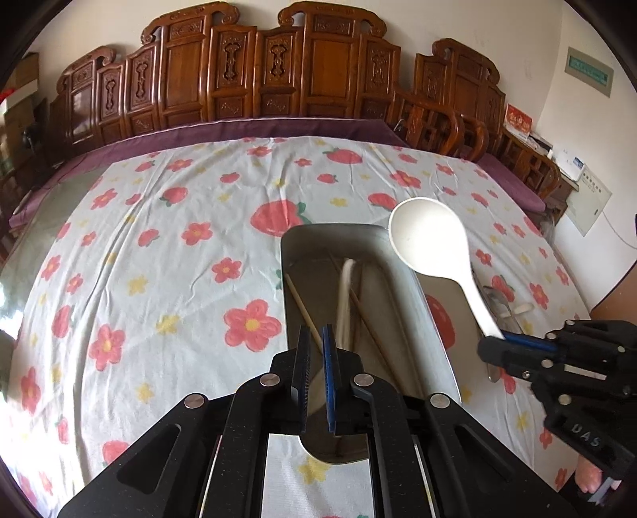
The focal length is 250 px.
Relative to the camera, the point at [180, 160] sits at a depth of 42.3 centimeters.
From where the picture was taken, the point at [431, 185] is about 44.6 centimeters away.
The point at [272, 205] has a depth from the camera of 34.2 centimeters.
